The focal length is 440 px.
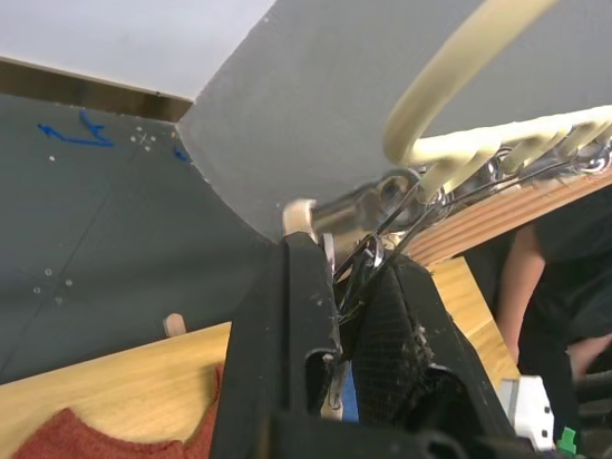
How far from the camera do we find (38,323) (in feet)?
2.73

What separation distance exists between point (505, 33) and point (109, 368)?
0.958 ft

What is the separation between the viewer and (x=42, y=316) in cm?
84.4

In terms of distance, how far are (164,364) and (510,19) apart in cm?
29.8

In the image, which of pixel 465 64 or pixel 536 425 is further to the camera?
pixel 536 425

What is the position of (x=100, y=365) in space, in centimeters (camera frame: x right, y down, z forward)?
(-13.1, 8.7, 28.0)

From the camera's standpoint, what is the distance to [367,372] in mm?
78

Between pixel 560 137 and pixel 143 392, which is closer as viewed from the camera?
pixel 560 137

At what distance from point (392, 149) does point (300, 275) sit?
0.098 feet

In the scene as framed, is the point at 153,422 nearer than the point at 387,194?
No

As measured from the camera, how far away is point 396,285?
77mm

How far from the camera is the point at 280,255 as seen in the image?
0.08 meters

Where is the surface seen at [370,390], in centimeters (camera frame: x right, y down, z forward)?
(1.1, 2.8, 7.6)

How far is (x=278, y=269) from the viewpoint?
0.08m

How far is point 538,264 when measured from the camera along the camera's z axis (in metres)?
0.88

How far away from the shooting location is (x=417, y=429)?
6.7cm

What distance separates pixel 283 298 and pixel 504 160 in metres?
0.06

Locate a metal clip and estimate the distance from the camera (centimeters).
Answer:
[374,202], 9.3 centimeters
